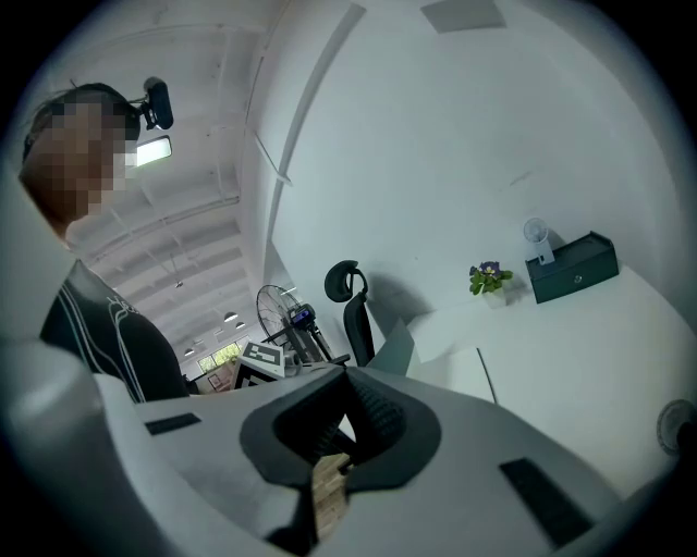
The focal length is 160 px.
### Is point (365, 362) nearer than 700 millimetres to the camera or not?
yes

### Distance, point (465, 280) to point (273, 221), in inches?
I'd say 70.8 inches.

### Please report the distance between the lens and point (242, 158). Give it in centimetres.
Roughly 157.0 centimetres.

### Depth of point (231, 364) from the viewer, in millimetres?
The camera is 1992 millimetres from point (231, 364).

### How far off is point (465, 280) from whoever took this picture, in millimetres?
Point (465, 280) sits about 534 millimetres away.

